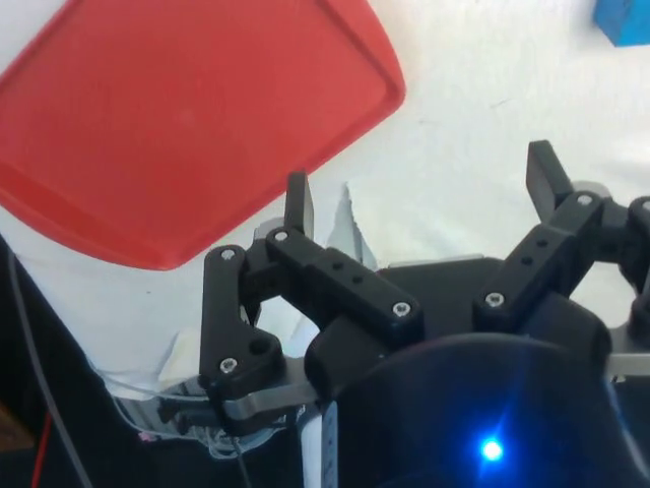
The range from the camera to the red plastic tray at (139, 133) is 584 millimetres.
